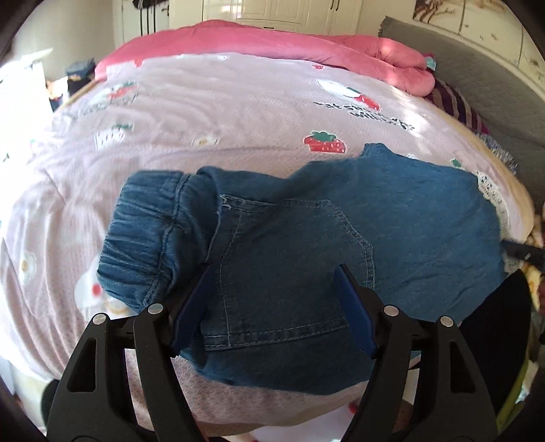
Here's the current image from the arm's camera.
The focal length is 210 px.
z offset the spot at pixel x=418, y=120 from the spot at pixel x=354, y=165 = 20.9cm.
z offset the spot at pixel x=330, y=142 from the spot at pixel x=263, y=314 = 16.2cm.
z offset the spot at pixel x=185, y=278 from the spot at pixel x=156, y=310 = 2.4cm.
